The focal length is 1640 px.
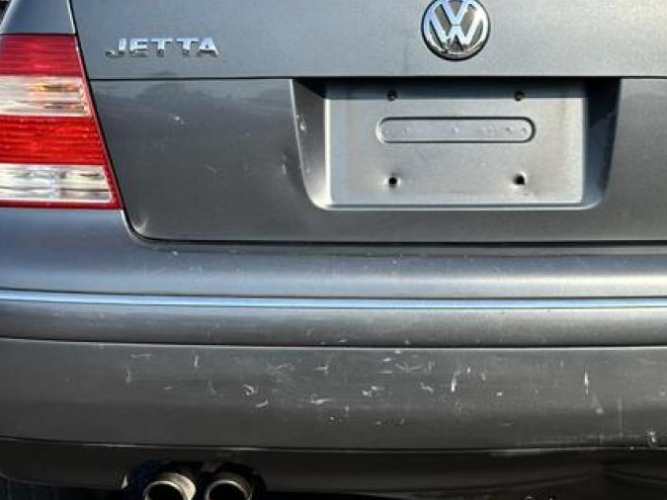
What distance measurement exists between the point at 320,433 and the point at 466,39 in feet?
2.23

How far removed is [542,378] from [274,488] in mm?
518

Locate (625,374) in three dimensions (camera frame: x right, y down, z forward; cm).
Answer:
(46, 20, 259)

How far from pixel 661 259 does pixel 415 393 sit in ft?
1.48

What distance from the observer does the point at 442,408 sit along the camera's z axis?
2.61 meters

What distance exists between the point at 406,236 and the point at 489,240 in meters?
0.14

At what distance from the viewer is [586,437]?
2.62 meters

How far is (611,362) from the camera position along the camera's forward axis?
258 cm

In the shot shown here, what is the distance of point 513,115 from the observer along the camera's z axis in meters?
2.66

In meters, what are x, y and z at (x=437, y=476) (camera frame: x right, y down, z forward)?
(0.17, 0.37, 2.70)

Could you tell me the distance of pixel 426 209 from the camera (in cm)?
267

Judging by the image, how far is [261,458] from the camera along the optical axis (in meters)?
2.71

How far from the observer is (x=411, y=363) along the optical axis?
2.60m

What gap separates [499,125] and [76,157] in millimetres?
709

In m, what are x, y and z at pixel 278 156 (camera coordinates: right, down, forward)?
(-0.09, -0.15, 2.69)

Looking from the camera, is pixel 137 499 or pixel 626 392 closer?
pixel 626 392

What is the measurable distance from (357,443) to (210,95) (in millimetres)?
617

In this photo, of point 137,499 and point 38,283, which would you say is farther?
point 137,499

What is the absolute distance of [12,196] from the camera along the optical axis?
2786 millimetres

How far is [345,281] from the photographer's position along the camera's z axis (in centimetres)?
262

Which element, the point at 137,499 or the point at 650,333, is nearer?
the point at 650,333
